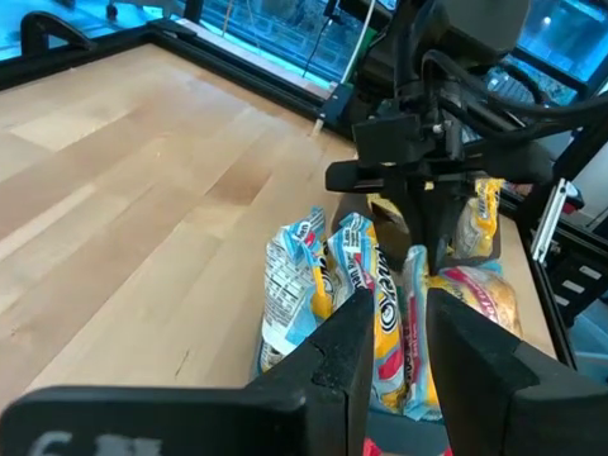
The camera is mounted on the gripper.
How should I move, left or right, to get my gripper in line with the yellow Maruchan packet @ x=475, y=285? right
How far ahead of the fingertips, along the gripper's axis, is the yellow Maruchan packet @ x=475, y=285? 0.171 metres
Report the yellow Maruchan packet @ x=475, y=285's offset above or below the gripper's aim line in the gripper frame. down: 0.083 metres
